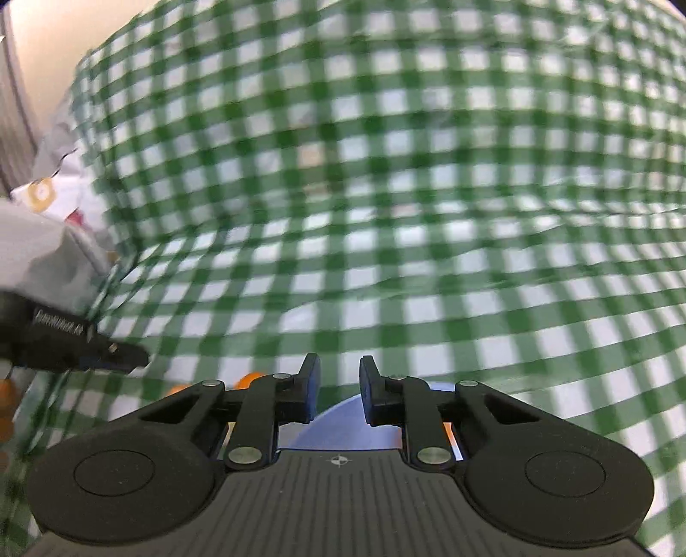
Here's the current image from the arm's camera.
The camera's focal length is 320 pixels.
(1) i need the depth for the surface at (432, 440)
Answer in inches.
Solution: Approximately 2.4 in.
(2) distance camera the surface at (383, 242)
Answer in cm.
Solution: Approximately 37.8 cm.
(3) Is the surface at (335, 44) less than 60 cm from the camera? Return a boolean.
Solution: True
